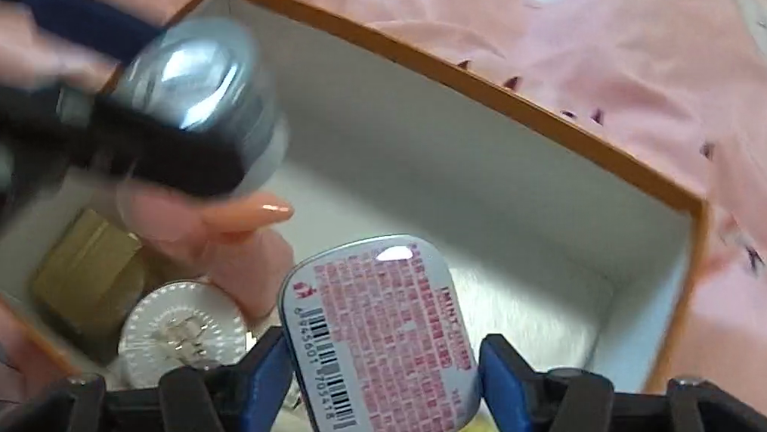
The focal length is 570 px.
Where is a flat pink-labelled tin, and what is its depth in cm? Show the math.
Position in the image: (384, 343)
Edges: (296, 373), (463, 323)
Apparent span = √((463 − 296)² + (373 − 323)²) = 174 px
True span ≈ 4.1 cm
Distance = focal length × true span / apparent span = 570 × 4.1 / 174 = 13.4 cm
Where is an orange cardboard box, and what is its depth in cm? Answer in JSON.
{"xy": [696, 230], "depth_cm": 24.8}
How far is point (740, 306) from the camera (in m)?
0.289
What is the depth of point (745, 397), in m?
0.247
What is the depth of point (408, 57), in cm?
28.9
